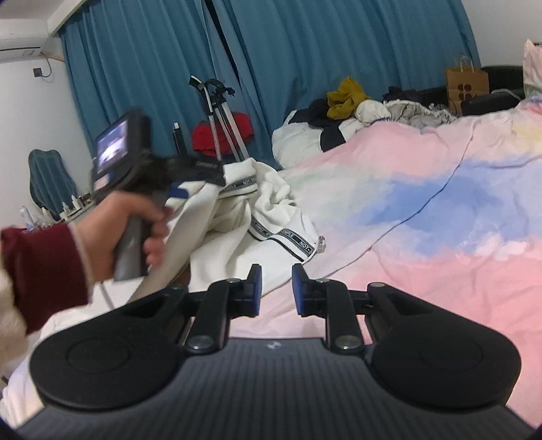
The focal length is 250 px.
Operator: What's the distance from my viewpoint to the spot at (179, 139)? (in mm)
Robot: 1247 millimetres.
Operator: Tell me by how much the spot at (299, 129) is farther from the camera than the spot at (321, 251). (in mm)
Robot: 982 millimetres.
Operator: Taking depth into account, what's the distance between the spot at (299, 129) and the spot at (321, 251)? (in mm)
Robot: 1108 millimetres.
